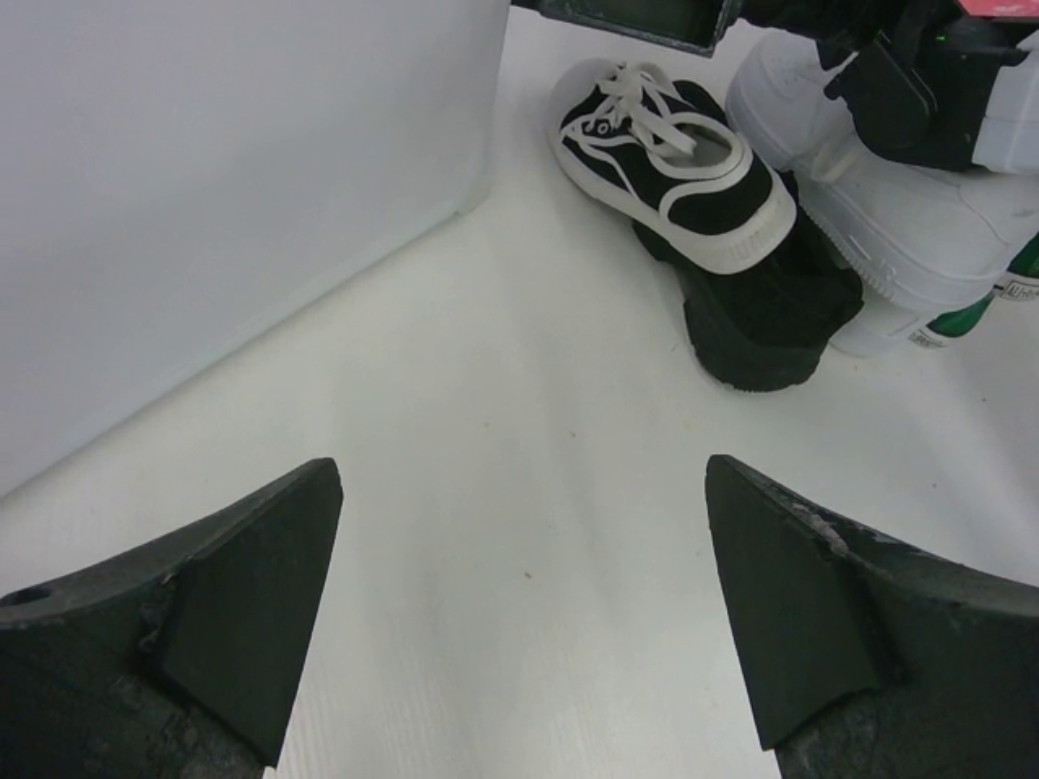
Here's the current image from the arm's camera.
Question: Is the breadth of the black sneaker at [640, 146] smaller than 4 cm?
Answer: no

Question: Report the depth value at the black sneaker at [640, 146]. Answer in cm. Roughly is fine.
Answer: 44 cm

